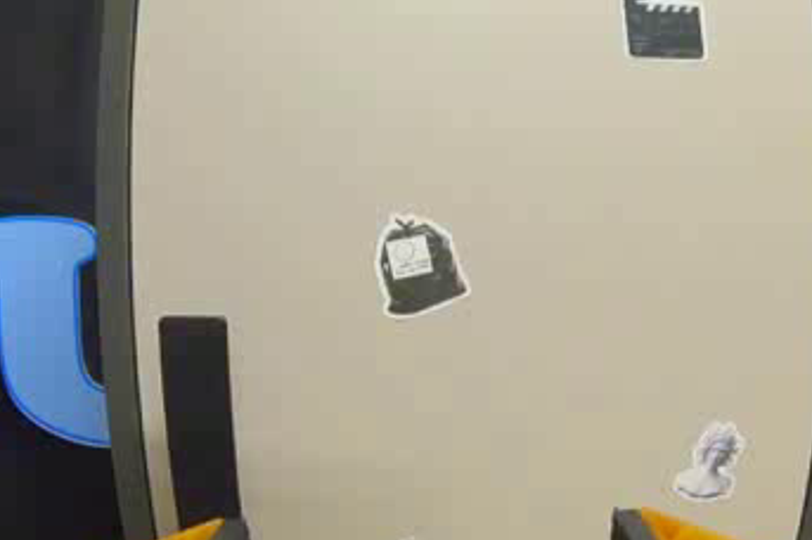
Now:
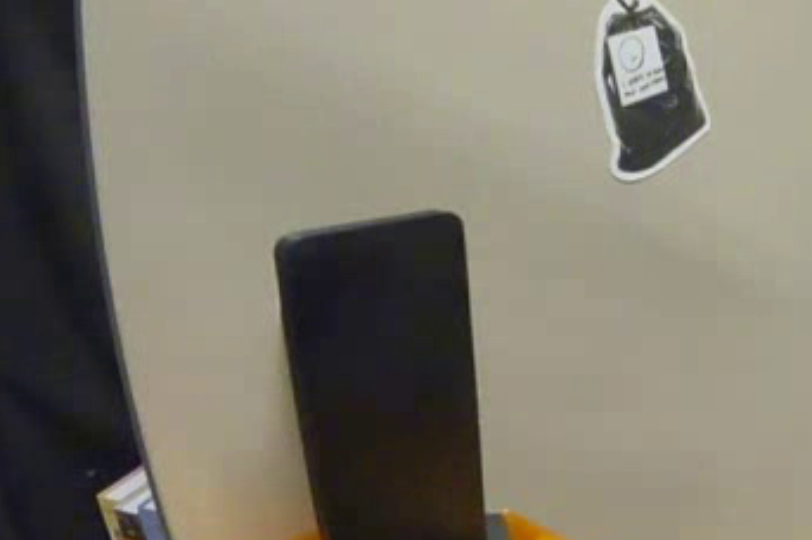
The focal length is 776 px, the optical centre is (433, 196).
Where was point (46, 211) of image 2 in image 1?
out of view
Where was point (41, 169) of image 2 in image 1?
out of view
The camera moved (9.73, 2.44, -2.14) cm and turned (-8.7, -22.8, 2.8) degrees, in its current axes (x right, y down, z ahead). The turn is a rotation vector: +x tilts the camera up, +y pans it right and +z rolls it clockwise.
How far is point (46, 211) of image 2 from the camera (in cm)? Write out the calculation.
In image 1: out of view, so can't triangulate
Estimated depth ≈ 97.8 cm
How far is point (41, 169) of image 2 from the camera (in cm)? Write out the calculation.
In image 1: out of view, so can't triangulate
Estimated depth ≈ 97.2 cm
